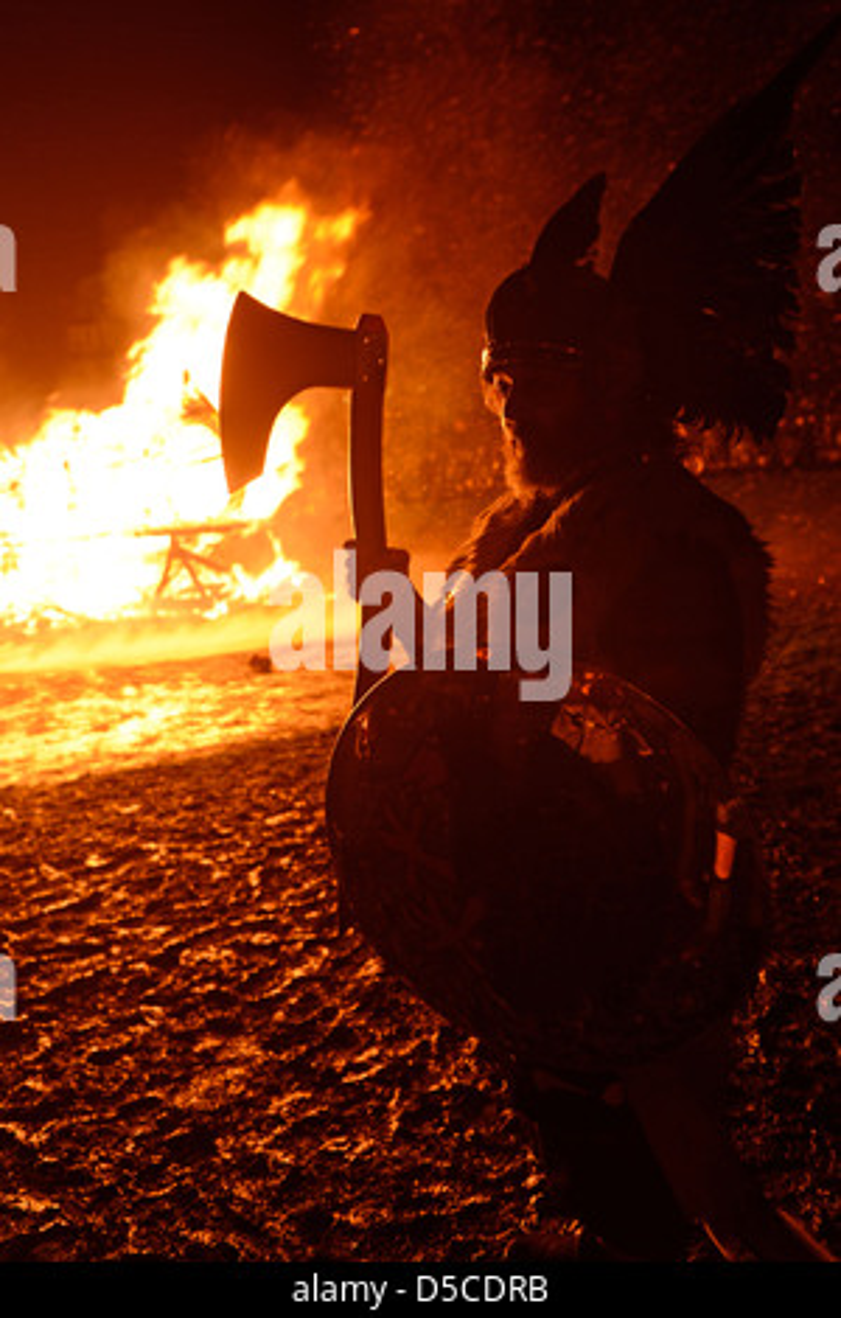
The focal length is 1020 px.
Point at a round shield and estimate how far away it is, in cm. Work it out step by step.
Pixel: (542, 862)
Opposite edges: (351, 722), (733, 1002)
Size in the image = √((733 - 351)² + (1002 - 722)²) = 474 px
Real size ≈ 57.4 cm
Depth = focal length × real size / size in the image = 1020 × 57.4 / 474 = 123.5 cm
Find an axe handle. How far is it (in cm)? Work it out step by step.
Pixel: (368, 466)
Opposite edges: (360, 699), (371, 318)
Size in the image = √((371 - 360)² + (699 - 318)²) = 381 px
Real size ≈ 54.6 cm
Depth = focal length × real size / size in the image = 1020 × 54.6 / 381 = 146.2 cm
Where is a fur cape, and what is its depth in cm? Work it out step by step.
Pixel: (646, 584)
Opposite edges: (506, 494), (755, 671)
Size in the image = √((755 - 506)² + (671 - 494)²) = 305 px
Real size ≈ 45.2 cm
Depth = focal length × real size / size in the image = 1020 × 45.2 / 305 = 151.2 cm
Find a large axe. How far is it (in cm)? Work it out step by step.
Pixel: (287, 374)
Opposite edges: (245, 293), (379, 674)
Size in the image = √((379 - 245)² + (674 - 293)²) = 404 px
Real size ≈ 57.5 cm
Depth = focal length × real size / size in the image = 1020 × 57.5 / 404 = 145.2 cm
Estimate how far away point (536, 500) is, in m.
1.782
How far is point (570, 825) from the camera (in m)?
1.232
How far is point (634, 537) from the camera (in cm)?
151.5
